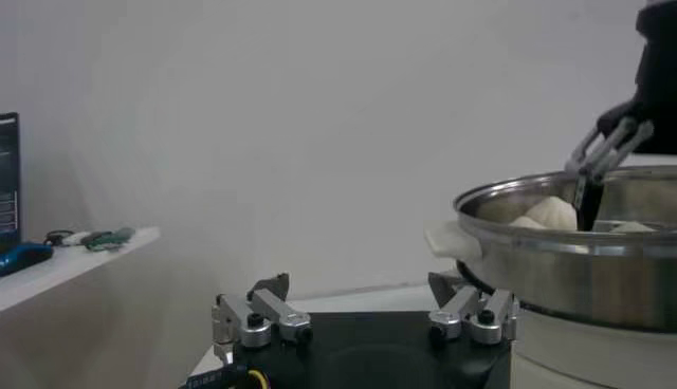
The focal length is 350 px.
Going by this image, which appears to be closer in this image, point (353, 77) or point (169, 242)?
point (353, 77)

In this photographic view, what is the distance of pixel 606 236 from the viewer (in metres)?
0.240

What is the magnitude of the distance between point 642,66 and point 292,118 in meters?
0.525

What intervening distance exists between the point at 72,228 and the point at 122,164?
193mm

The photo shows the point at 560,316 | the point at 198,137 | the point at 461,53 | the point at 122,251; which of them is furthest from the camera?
the point at 198,137

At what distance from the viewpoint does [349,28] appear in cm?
63.5

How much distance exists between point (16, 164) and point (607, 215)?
1000mm

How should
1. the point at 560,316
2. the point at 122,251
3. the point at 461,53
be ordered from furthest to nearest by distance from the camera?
the point at 461,53 → the point at 122,251 → the point at 560,316

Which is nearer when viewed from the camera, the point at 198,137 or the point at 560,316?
the point at 560,316

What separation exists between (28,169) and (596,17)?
3.773 feet

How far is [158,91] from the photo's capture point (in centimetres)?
68.4

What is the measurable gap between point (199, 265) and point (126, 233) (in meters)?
0.186

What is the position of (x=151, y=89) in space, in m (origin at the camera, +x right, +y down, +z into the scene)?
(-0.377, -0.215, 0.685)

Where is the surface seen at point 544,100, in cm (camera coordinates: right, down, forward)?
(37.1, -17.7, 63.2)

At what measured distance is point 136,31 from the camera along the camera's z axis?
2.185 ft

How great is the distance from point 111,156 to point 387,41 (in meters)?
0.603

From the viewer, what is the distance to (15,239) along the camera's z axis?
0.642m

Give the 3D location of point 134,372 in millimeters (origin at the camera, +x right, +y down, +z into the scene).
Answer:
(-489, 413, 813)

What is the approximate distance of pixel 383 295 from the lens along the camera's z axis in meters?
0.688

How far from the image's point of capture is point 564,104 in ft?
2.069

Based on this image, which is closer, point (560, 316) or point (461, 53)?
point (560, 316)

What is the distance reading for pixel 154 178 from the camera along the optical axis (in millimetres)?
718

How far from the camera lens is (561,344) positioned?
0.277 meters
